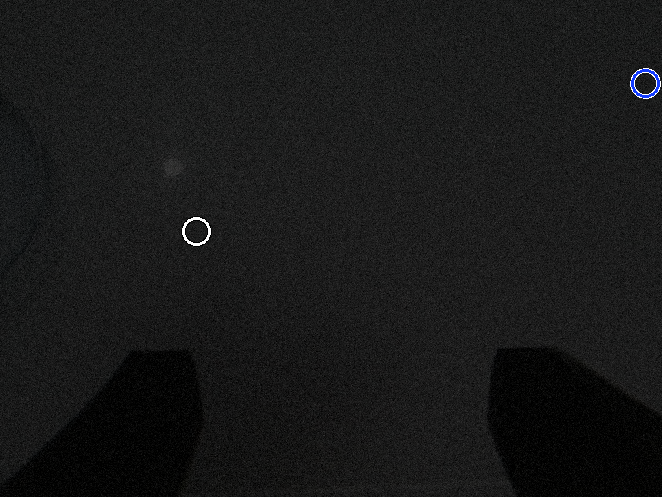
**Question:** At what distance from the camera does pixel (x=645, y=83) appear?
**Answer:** 42.2 cm or so.

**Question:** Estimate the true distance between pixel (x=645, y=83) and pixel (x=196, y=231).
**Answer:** They're about 34.8 cm apart.

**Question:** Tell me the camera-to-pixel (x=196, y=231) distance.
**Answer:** It's about 37.6 cm away.

